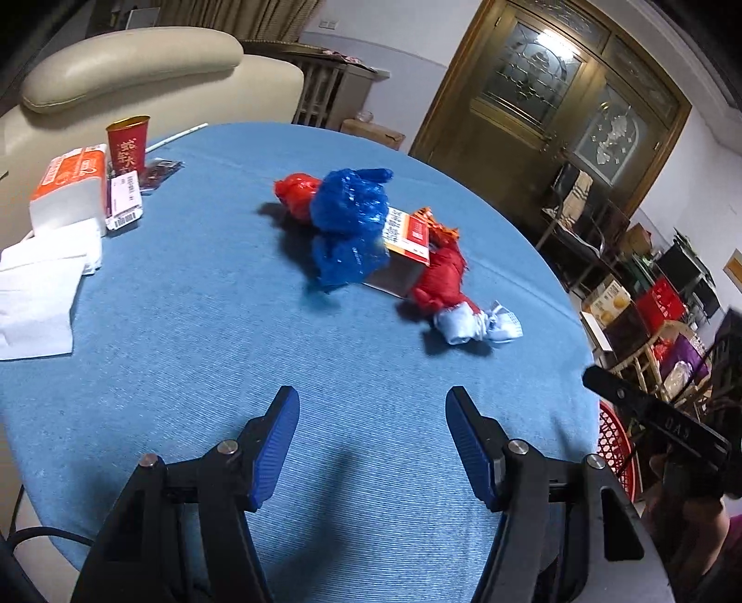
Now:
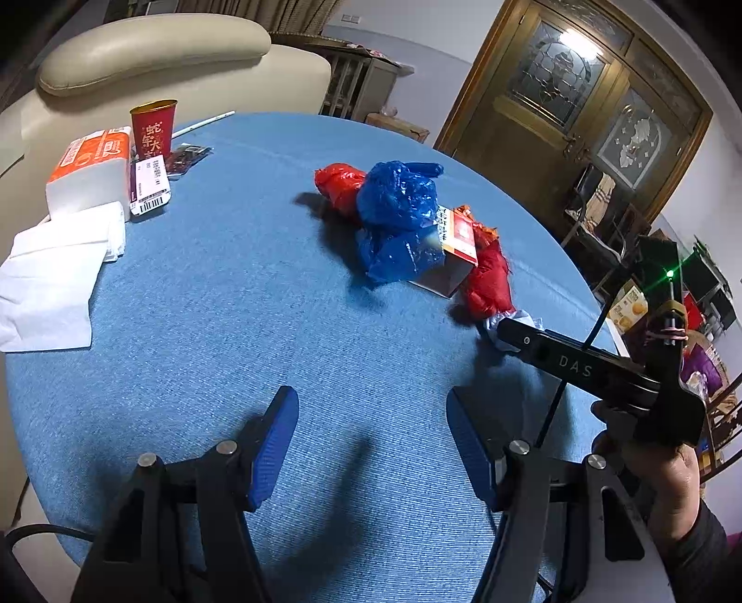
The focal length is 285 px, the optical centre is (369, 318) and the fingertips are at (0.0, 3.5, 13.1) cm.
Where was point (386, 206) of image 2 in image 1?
[335, 212]
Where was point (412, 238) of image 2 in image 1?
[359, 242]
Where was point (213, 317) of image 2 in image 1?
[178, 323]
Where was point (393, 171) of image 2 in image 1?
[342, 179]
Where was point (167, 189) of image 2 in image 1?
[140, 204]
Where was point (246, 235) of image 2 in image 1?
[210, 245]
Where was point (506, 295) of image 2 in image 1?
[454, 291]
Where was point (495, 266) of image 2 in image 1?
[445, 263]
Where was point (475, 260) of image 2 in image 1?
[426, 260]
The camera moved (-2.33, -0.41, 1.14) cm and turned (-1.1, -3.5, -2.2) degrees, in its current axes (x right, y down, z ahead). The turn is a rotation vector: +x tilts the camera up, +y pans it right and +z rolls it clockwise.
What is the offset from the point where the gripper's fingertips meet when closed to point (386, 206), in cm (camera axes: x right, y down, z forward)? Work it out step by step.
Match in image 1: (335, 212)
Lens distortion: too large to triangulate
Depth ≈ 20.2 cm
Right of the camera ≈ 1.3 cm
Down from the camera ≈ -8.4 cm
Offset = (right, down, depth) − fingertips = (1.3, -8.4, 20.2) − (0.0, 3.5, 13.1) = (1.3, -11.9, 7.1) cm
Between the fingers? no
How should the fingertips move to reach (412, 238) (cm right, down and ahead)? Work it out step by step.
Match in image 1: (359, 242)
Lens distortion: small
With the camera's turn undone = (359, 242) rotated by (1.1, 3.5, 2.2) degrees = (379, 236)
Disparity in x = 379 − 412 = -33 px
Pixels from centre = 379 − 369 = 10 px
Depth = (focal length × move right − pixels from centre × move ahead) / disparity = (285 × (-2.33) − 10 × 1.14) / (-33) = (-664.05 − 11.4) / (-33) = -675.45 / (-33) = 20.5 cm
Right of the camera ≈ 3.2 cm
Down from the camera ≈ -6.0 cm
Offset = (right, down, depth) − fingertips = (3.2, -6.0, 20.5) − (0.0, 3.5, 13.1) = (3.2, -9.5, 7.4) cm
Between the fingers? no
